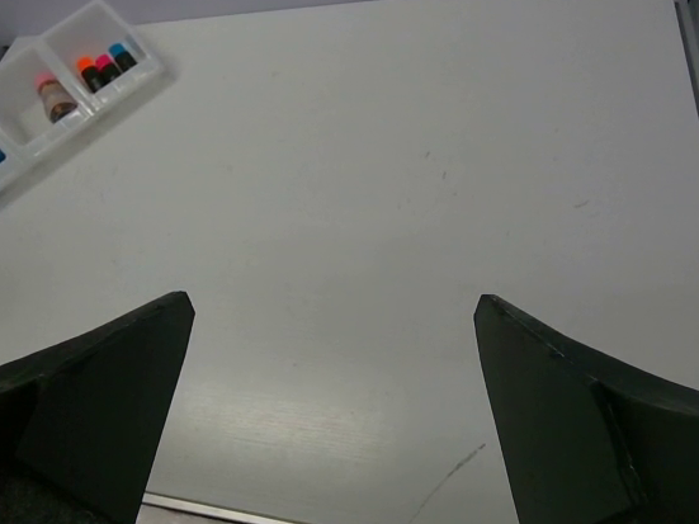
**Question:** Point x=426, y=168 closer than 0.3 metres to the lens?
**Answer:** No

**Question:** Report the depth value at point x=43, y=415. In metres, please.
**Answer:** Around 0.081 metres

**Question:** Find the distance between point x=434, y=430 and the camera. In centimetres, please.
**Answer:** Around 45.0 centimetres

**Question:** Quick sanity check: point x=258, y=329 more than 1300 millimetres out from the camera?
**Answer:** No

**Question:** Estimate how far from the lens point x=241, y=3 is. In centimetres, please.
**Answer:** Around 77.7 centimetres

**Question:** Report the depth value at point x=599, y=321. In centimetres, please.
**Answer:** Around 45.8 centimetres

